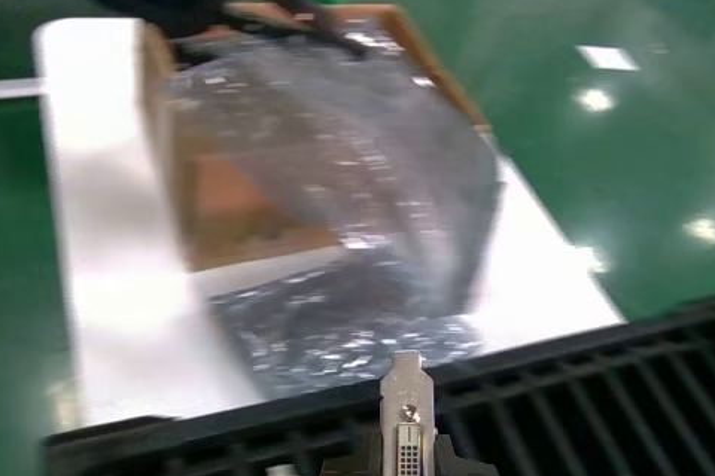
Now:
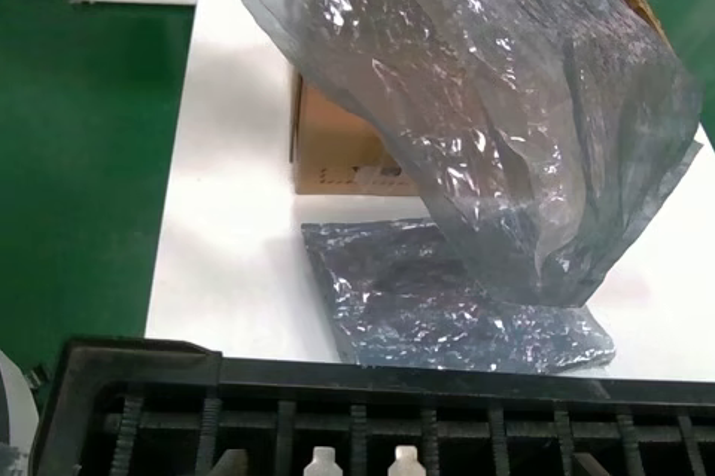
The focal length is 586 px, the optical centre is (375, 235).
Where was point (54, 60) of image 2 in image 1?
out of view
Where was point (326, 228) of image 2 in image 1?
[230, 296]
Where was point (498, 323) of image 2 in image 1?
[391, 341]
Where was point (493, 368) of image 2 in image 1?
hidden
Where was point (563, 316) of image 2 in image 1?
[437, 324]
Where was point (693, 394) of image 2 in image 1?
[541, 354]
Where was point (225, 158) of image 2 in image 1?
[116, 253]
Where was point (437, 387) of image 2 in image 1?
[367, 396]
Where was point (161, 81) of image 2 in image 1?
out of view
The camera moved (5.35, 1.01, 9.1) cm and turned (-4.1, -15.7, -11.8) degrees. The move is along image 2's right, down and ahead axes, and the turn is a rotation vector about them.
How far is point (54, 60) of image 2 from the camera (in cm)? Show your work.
Match in image 1: out of view, so can't triangulate
Estimated depth ≈ 151.8 cm
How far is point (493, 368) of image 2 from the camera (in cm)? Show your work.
Match in image 1: hidden, so can't triangulate
Estimated depth ≈ 45.8 cm
